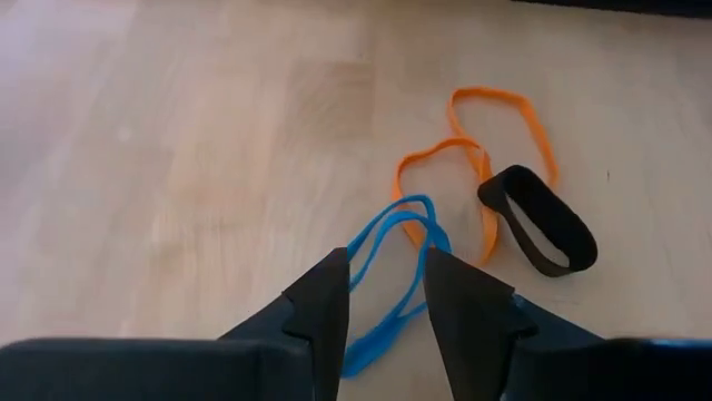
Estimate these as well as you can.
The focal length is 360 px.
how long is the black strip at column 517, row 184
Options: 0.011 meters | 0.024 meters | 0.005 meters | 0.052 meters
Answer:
0.052 meters
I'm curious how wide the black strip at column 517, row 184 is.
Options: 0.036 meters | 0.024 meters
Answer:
0.024 meters
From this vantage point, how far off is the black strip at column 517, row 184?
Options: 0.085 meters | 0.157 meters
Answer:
0.157 meters
